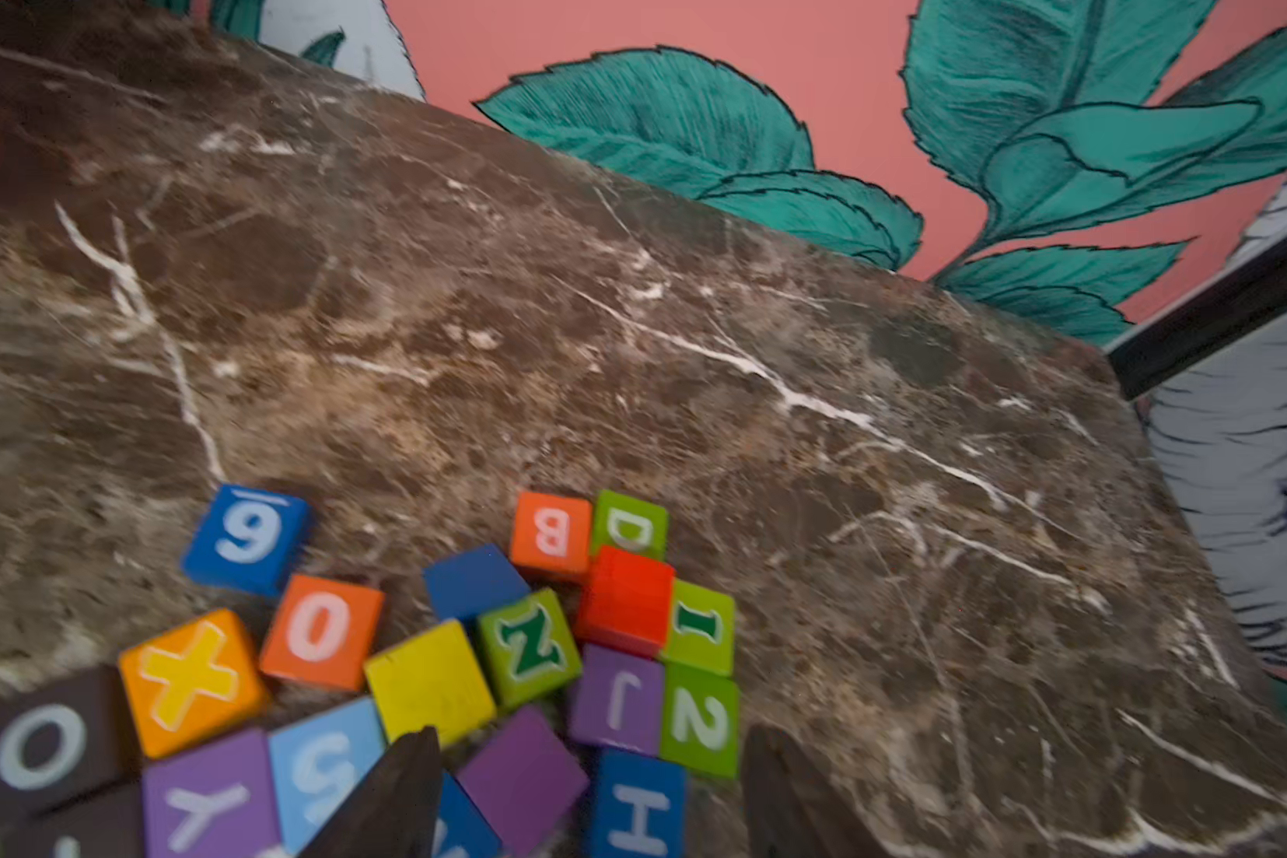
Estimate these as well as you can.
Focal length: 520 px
Could you tell me the width of one of the spare blocks? Tell me briefly.
0.031 meters
What's the z-distance of the spare blocks from the camera? Tell me briefly.
Looks like 0.168 meters.
